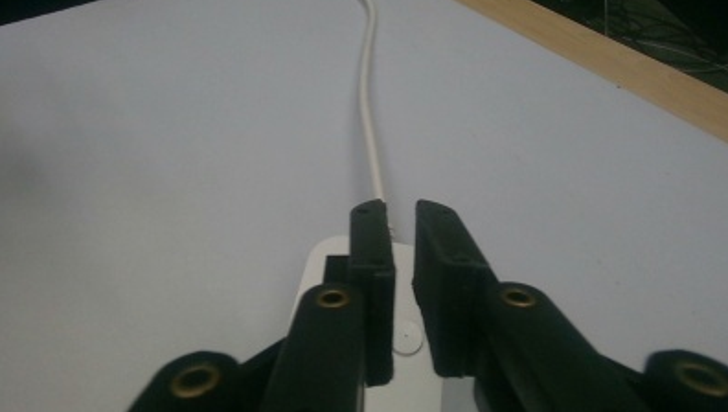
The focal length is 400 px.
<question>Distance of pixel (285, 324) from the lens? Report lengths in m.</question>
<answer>0.203 meters.</answer>
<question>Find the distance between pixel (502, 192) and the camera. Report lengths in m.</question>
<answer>0.258 meters.</answer>
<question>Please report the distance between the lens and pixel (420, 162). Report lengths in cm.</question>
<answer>27.2 centimeters.</answer>
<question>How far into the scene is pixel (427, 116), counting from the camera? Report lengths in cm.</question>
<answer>30.0 centimeters.</answer>
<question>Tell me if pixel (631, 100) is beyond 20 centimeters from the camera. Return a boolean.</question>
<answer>True</answer>
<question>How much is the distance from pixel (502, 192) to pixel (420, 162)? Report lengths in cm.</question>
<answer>5.7 centimeters.</answer>
